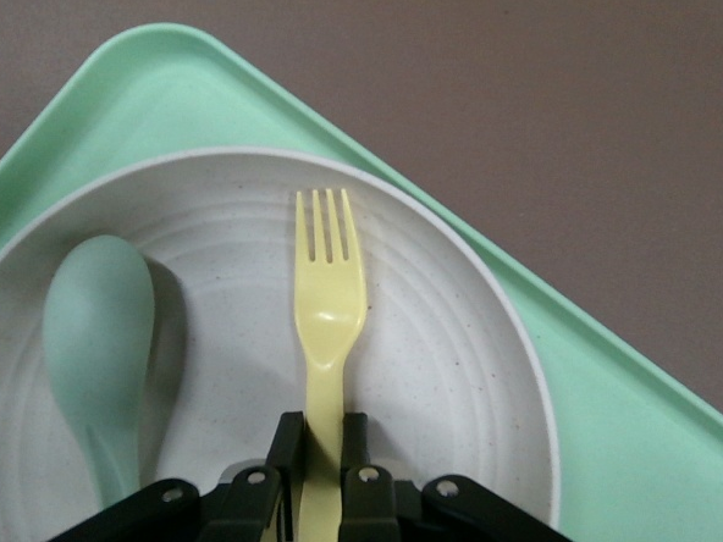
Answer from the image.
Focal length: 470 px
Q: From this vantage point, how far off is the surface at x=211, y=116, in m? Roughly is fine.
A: Depth: 0.18 metres.
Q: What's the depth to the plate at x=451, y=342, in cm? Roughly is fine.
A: 16 centimetres or so.
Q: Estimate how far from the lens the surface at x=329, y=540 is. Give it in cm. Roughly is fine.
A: Depth: 15 centimetres.
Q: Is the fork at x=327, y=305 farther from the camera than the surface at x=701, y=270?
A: No
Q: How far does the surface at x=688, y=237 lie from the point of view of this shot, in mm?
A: 178 millimetres or so.
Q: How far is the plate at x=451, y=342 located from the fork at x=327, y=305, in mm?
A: About 45 millimetres, straight-line.
